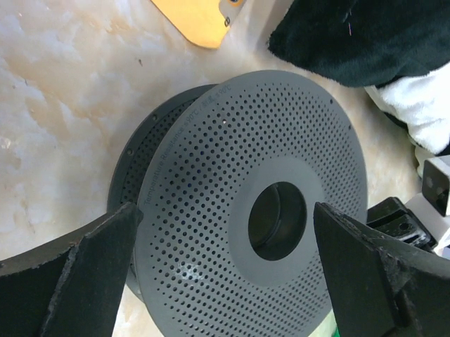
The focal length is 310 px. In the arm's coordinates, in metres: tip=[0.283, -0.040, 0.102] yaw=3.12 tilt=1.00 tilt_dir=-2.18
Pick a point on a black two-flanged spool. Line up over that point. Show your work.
Black two-flanged spool: at (242, 152)
Spot straight below the gripper: (194, 199)
Error right in the image ≈ 0.030 m
Error up in the image ≈ 0.025 m
Image right, in the arm's axes = (cos(yaw), sin(yaw)) = (cos(3.12), sin(3.12)) = (-1.000, 0.022)
Image up, in the arm's axes = (-sin(yaw), cos(yaw)) = (-0.022, -1.000)
Move = error right · image right + error up · image up = 0.030 · (-1.000, 0.022) + 0.025 · (-0.022, -1.000) = (-0.031, -0.024) m
Goal = tip + move = (0.283, -0.040) + (-0.031, -0.024) = (0.252, -0.064) m
Distance to move = √((-0.031)² + (-0.024)²) = 0.039 m
Already lined up (within 0.02 m)? 0.039 ≥ 0.02, so no
